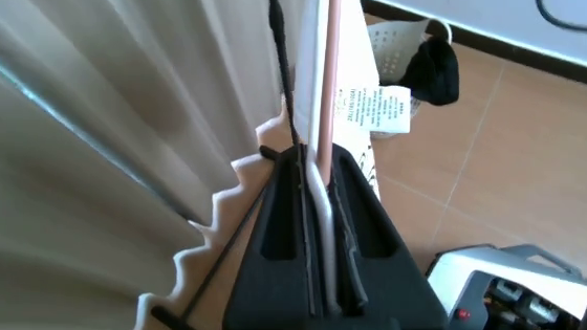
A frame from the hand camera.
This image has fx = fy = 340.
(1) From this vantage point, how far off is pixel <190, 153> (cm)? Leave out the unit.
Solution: 112.2
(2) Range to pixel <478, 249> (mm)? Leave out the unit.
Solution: 914
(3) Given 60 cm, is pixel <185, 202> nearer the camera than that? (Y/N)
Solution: N
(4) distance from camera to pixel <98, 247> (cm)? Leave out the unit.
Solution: 90.3
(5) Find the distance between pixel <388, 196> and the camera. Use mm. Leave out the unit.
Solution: 1392
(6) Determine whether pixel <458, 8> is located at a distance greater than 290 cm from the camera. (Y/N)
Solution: N
